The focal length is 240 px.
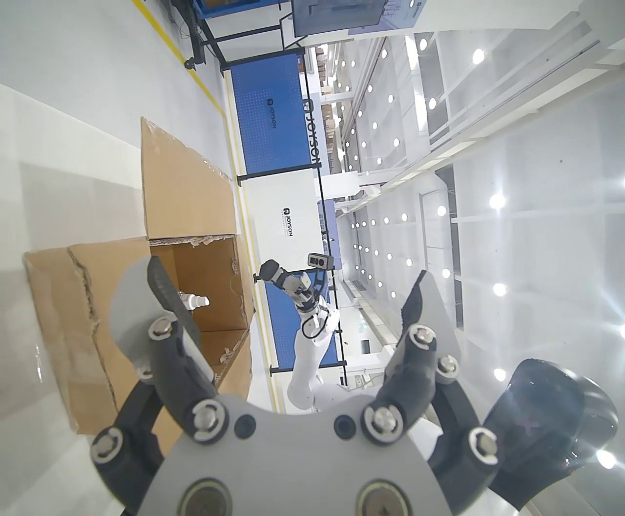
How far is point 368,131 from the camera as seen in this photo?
6.737m

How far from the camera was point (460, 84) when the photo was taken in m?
3.925

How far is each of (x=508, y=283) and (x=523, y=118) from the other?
105.90 inches

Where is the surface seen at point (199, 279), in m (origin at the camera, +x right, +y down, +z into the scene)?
(-0.230, 0.040, 0.543)

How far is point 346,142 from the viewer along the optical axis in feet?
23.468

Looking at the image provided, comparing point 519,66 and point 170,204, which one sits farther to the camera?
point 519,66

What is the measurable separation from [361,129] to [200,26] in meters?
5.736

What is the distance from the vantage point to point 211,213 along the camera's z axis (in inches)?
14.63

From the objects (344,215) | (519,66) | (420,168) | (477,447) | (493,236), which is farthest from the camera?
(344,215)

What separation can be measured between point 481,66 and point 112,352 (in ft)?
18.444

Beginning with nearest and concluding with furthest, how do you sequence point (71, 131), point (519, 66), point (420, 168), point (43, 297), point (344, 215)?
1. point (43, 297)
2. point (71, 131)
3. point (519, 66)
4. point (420, 168)
5. point (344, 215)

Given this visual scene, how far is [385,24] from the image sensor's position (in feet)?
7.687

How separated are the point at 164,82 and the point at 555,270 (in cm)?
528.6

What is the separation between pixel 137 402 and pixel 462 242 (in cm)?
576.1

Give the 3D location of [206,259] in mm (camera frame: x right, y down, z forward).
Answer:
(-212, -6, 535)

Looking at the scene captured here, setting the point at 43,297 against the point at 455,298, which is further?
the point at 455,298

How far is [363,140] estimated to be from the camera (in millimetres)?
6888

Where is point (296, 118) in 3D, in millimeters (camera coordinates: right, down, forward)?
(-32, -1844, 2945)

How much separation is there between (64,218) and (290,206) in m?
2.921

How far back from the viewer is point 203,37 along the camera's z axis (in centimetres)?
232.0

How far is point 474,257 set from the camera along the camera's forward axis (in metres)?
4.481

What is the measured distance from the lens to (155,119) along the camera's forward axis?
1529 mm

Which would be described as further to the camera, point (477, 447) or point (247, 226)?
point (247, 226)
